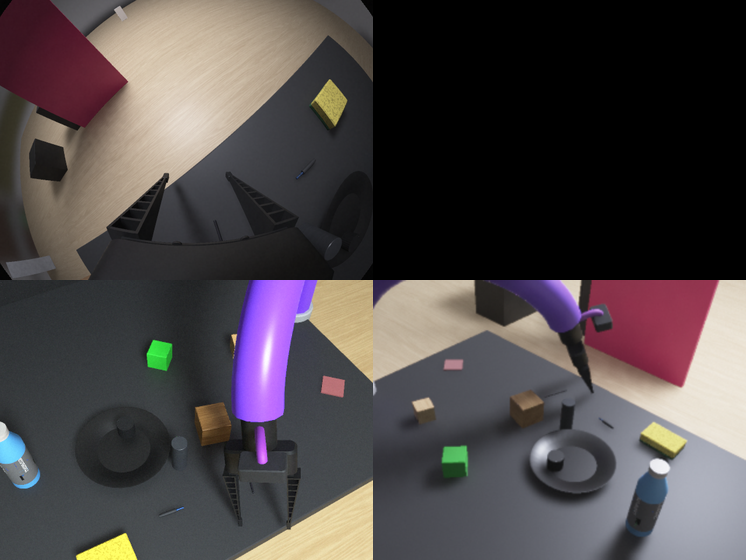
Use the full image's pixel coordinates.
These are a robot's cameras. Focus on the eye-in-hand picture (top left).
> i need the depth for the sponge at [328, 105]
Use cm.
13.3 centimeters
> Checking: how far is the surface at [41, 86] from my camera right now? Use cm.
55.6 centimeters
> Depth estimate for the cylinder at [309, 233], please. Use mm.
97 millimeters
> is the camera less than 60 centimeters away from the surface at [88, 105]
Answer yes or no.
No
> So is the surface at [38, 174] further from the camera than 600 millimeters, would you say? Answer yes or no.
Yes
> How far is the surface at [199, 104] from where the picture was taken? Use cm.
91.1 centimeters
